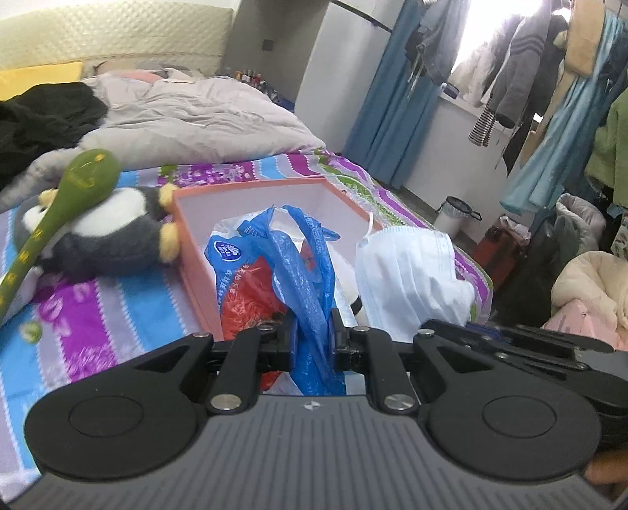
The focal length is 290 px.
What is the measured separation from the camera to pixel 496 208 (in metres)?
1.928

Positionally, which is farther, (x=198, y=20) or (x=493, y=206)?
(x=493, y=206)

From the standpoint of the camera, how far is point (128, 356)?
0.983 feet

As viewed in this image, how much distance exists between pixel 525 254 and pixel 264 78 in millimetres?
2150

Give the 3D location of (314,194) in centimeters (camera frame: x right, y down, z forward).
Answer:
(0.1, -10.7, 59.5)

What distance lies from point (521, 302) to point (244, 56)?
241.0cm

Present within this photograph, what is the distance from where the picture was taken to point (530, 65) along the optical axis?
68.5 cm

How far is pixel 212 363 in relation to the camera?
8.9 cm

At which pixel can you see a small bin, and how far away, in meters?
(453, 214), 1.985 meters

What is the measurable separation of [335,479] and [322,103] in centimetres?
228.6

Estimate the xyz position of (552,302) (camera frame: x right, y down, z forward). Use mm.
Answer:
(1171, 273, 1070)

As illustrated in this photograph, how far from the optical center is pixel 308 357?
0.423 ft

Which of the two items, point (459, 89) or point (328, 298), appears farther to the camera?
point (459, 89)

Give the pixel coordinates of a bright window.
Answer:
(478, 35)

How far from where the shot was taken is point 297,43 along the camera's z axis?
170.3cm

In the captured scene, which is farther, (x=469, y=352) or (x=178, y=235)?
(x=178, y=235)

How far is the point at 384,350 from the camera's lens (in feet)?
0.290

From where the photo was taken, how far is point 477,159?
1937mm

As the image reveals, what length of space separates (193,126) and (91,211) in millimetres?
437

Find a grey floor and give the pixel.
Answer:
[415, 204]
